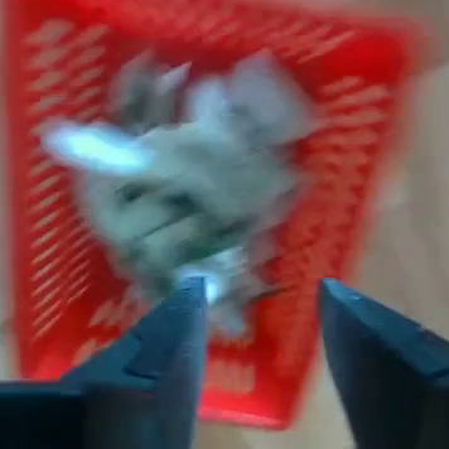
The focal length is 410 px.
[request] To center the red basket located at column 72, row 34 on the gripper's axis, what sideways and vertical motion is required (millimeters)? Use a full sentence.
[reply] It's 62mm to the left and 67mm up.
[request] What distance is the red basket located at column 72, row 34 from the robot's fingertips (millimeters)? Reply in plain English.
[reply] Distance from the fingertips to the red basket located at column 72, row 34: 104mm.
